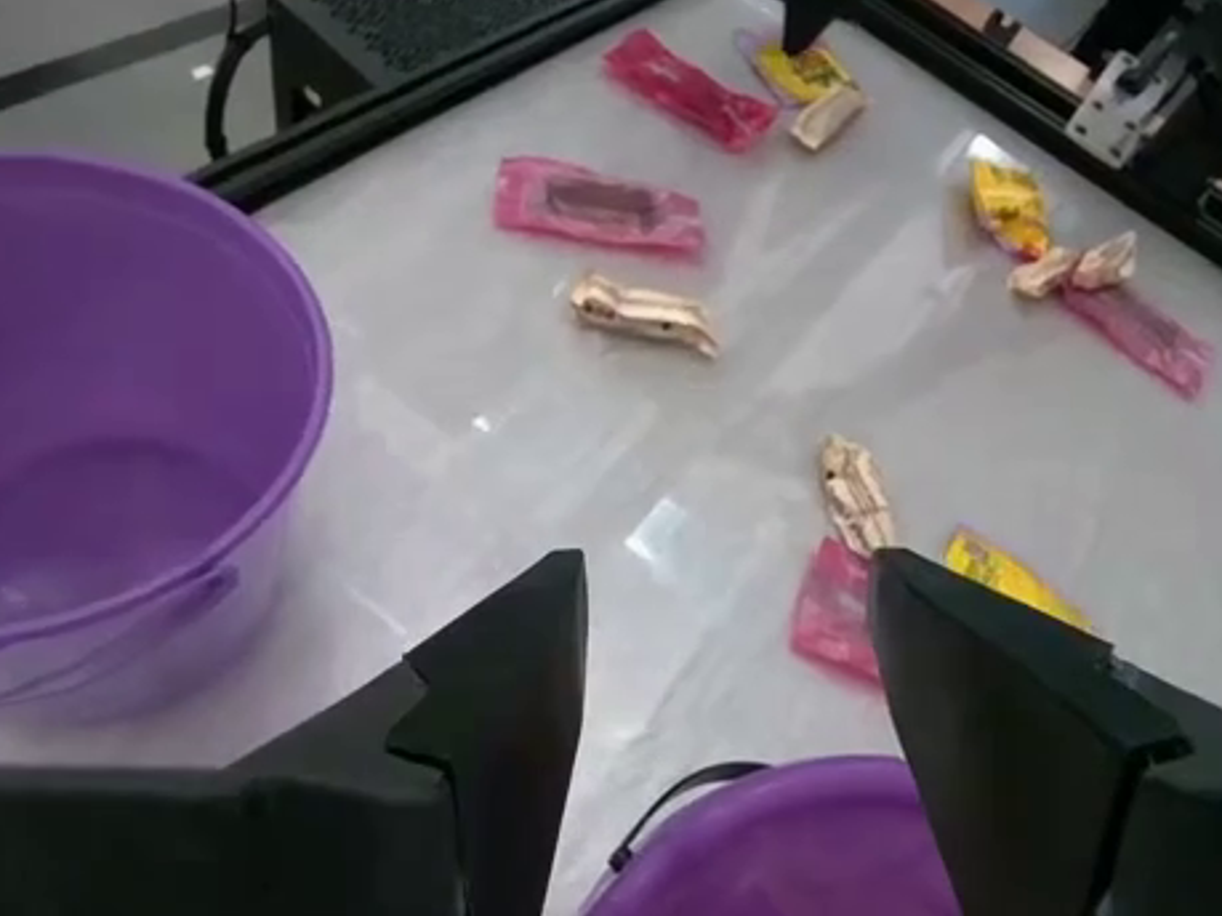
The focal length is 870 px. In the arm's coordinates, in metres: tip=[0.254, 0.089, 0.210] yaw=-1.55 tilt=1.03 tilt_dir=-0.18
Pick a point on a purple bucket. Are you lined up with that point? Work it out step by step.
Purple bucket: at (62, 342)
Where the gripper would land if lowered straight down: (478, 905)
Offset right in the image ≈ -0.160 m
Offset up in the image ≈ 0.144 m
Image right, in the arm's axes = (cos(yaw), sin(yaw)) = (cos(-1.55), sin(-1.55)) = (0.021, -1.000)
Image up, in the arm's axes = (-sin(yaw), cos(yaw)) = (1.000, 0.021)
Move = offset right × image right + offset up × image up = -0.160 × (0.021, -1.000) + 0.144 × (1.000, 0.021) = (0.141, 0.163) m
Goal = tip + move = (0.254, 0.089) + (0.141, 0.163) = (0.395, 0.252) m
Distance to move = √(0.141² + 0.163²) = 0.216 m
Lined up (within 0.02 m)? 0.216 ≥ 0.02, so no
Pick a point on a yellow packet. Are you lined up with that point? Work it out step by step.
Yellow packet: at (983, 552)
Where the gripper would land if lowered straight down: (478, 905)
Offset right in the image ≈ 0.216 m
Offset up in the image ≈ 0.158 m
Image right, in the arm's axes = (cos(yaw), sin(yaw)) = (cos(-1.55), sin(-1.55)) = (0.021, -1.000)
Image up, in the arm's axes = (-sin(yaw), cos(yaw)) = (1.000, 0.021)
Move = offset right × image right + offset up × image up = 0.216 × (0.021, -1.000) + 0.158 × (1.000, 0.021) = (0.163, -0.213) m
Goal = tip + move = (0.254, 0.089) + (0.163, -0.213) = (0.417, -0.124) m
Distance to move = √(0.163² + (-0.213)²) = 0.268 m
Lined up (within 0.02 m)? 0.268 ≥ 0.02, so no
